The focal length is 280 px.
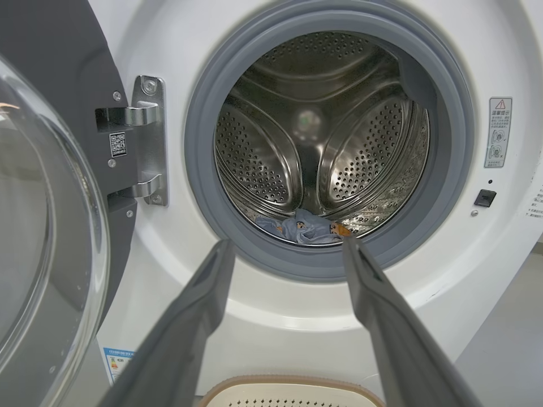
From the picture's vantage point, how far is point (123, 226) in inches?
11.15

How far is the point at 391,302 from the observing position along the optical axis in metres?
0.066

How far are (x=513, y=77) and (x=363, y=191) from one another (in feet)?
1.415

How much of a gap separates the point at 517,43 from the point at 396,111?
351mm

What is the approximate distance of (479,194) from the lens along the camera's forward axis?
317 mm

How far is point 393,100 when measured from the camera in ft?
1.874

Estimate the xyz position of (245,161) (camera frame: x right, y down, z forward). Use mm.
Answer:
(-60, -100, 667)

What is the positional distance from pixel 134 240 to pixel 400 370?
1.141ft

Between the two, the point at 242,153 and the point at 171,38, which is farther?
the point at 242,153

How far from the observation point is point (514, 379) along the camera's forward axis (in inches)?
23.53

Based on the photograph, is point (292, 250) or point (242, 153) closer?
point (292, 250)

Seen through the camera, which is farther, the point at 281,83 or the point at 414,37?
the point at 281,83

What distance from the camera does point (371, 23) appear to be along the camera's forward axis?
0.796ft

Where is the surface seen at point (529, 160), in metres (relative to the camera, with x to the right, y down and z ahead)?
(0.295, -0.049, 0.284)

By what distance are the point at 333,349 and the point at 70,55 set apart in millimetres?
462

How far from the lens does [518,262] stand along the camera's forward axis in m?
0.338

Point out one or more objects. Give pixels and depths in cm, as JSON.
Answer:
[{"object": "door hinge", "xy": [147, 141], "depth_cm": 29.7}]

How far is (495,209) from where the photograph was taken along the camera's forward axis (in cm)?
32.4
